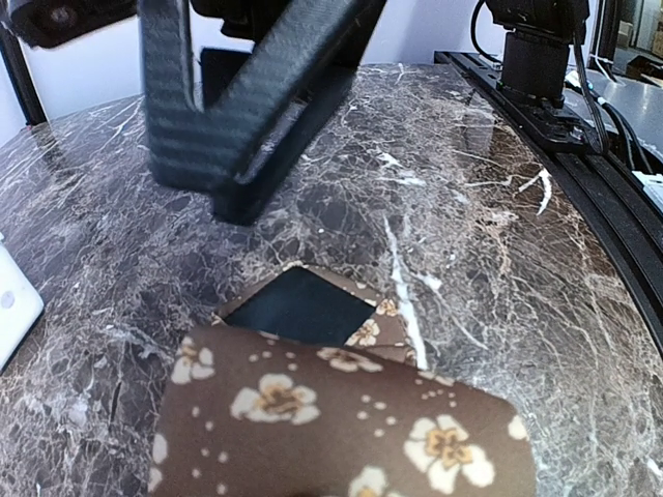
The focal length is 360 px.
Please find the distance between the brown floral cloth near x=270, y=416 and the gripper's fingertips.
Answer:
From the end effector fingertips to the brown floral cloth near x=270, y=416 it is 6.2 cm.
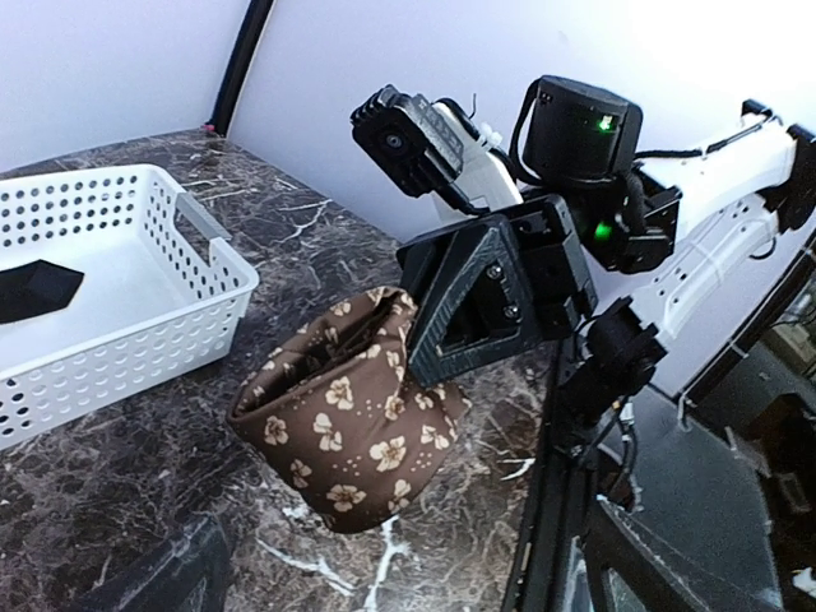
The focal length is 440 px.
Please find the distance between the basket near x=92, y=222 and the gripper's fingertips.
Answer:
From the end effector fingertips to the basket near x=92, y=222 it is 42.0 cm.
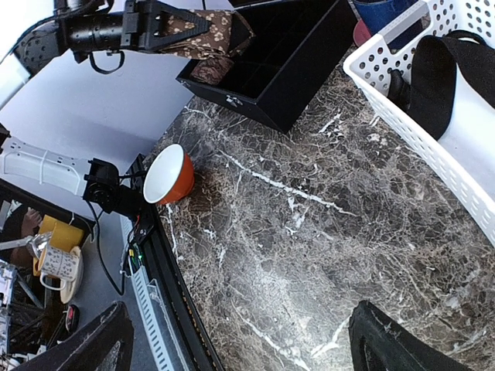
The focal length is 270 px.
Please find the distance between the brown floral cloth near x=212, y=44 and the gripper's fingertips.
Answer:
From the end effector fingertips to the brown floral cloth near x=212, y=44 it is 30.5 cm.
